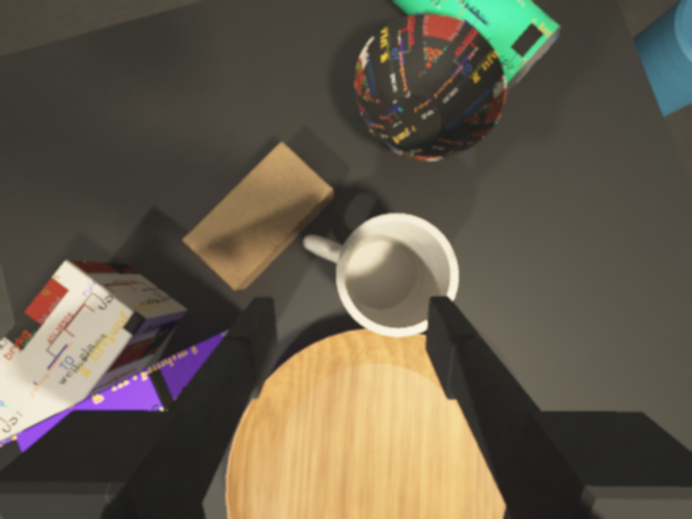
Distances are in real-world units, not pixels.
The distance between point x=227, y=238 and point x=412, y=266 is 15.1 cm.
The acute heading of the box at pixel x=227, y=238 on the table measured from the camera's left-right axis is 46 degrees.
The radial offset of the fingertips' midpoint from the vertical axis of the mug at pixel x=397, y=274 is 3.6 cm.
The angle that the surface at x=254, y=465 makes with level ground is 30 degrees.
